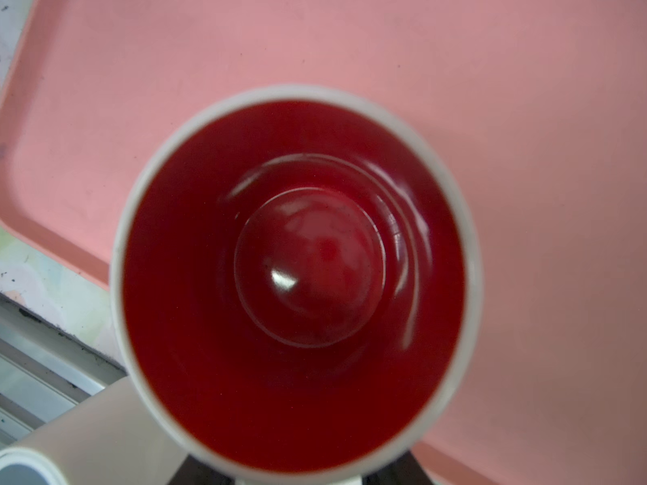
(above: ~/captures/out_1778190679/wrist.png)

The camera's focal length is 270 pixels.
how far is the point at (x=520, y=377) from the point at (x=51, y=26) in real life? A string stretched from the point at (x=51, y=26) to the point at (x=520, y=377) would measure 299 mm.
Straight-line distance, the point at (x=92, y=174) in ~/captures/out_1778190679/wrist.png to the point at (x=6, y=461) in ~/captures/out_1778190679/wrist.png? The point at (x=6, y=461) in ~/captures/out_1778190679/wrist.png lies at a distance from the point at (x=92, y=174) in ~/captures/out_1778190679/wrist.png of about 126 mm.
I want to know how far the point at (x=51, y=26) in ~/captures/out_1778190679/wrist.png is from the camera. The scene depth at the point at (x=51, y=26) in ~/captures/out_1778190679/wrist.png is 143 mm.
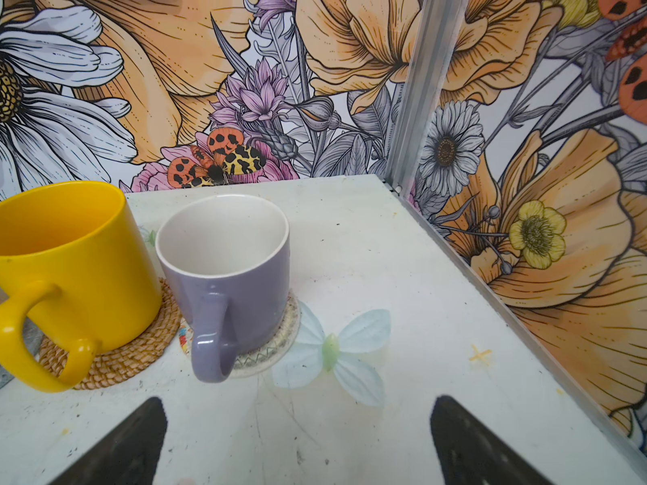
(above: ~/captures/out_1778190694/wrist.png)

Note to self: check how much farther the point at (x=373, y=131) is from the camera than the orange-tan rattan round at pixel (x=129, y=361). Relative to the orange-tan rattan round at pixel (x=129, y=361), the point at (x=373, y=131) is further back by 279 mm.
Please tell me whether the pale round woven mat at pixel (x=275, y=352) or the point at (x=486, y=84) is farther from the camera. Of the pale round woven mat at pixel (x=275, y=352) and the point at (x=486, y=84), the one with the larger depth is the point at (x=486, y=84).
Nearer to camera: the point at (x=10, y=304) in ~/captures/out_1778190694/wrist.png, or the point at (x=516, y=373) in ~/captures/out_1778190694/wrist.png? In the comparison between the point at (x=10, y=304) in ~/captures/out_1778190694/wrist.png and the point at (x=516, y=373) in ~/captures/out_1778190694/wrist.png, the closer to the camera is the point at (x=10, y=304) in ~/captures/out_1778190694/wrist.png.
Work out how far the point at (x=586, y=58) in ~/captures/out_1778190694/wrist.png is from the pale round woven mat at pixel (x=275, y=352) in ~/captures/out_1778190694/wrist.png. The straight-line distance between the point at (x=586, y=58) in ~/captures/out_1778190694/wrist.png and the pale round woven mat at pixel (x=275, y=352) in ~/captures/out_1778190694/wrist.png is 343 mm.
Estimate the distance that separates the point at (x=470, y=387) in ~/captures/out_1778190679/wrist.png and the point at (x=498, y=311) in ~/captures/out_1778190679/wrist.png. A straight line from the point at (x=470, y=387) in ~/captures/out_1778190679/wrist.png to the point at (x=498, y=311) in ~/captures/out_1778190679/wrist.png would be 37 mm long.
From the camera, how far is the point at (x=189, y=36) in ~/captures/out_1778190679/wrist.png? The scene depth at the point at (x=189, y=36) in ~/captures/out_1778190679/wrist.png is 143 mm.
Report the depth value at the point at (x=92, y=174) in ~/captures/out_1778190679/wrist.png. As far as I can tell, the point at (x=92, y=174) in ~/captures/out_1778190679/wrist.png is 144 mm from the camera.
